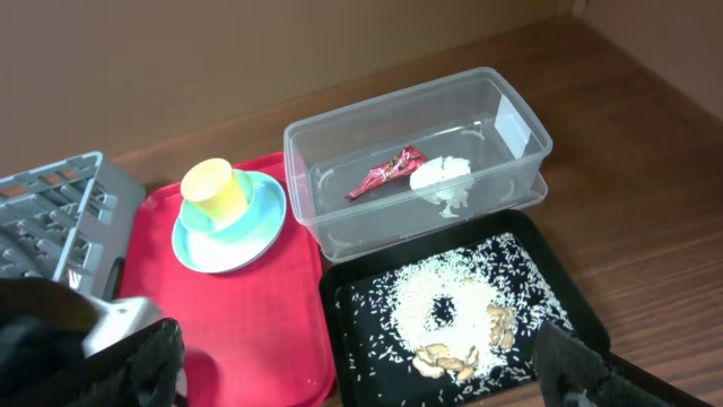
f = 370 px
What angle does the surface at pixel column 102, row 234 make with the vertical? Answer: 5 deg.
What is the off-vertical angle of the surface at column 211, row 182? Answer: 89 deg.
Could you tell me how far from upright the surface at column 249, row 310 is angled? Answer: 90 deg.
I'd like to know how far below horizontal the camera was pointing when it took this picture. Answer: 52 deg.
